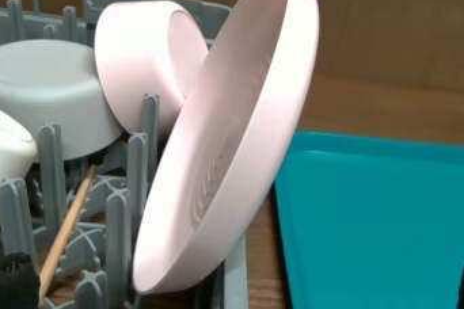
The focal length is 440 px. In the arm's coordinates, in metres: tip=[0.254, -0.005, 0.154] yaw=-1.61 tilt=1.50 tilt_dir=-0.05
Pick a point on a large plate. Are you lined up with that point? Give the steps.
Large plate: at (223, 134)
Where the gripper would land if lowered vertically: below the picture
Gap right in the picture ≈ -0.006 m
Gap up in the picture ≈ 0.169 m
Picture right, in the arm's axes = (cos(yaw), sin(yaw)) = (cos(-1.61), sin(-1.61)) = (-0.039, -0.999)
Picture up, in the arm's axes = (-sin(yaw), cos(yaw)) = (0.999, -0.039)
Move = gap right × picture right + gap up × picture up = -0.006 × (-0.039, -0.999) + 0.169 × (0.999, -0.039) = (0.169, -0.001) m
Goal = tip + move = (0.254, -0.005) + (0.169, -0.001) = (0.423, -0.006) m
Distance to move = √(0.169² + (-0.001)²) = 0.169 m
Lined up (within 0.02 m)? 0.169 ≥ 0.02, so no
